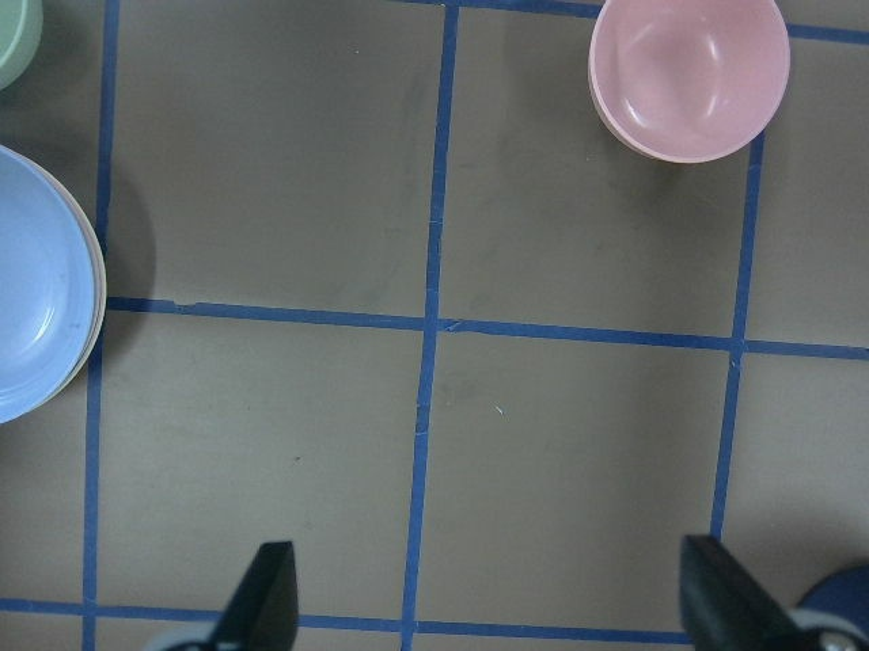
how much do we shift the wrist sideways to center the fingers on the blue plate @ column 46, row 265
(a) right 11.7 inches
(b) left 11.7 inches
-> b
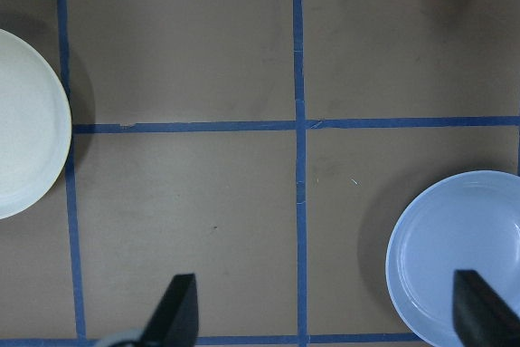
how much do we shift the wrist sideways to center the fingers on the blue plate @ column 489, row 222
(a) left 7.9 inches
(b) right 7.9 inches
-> b
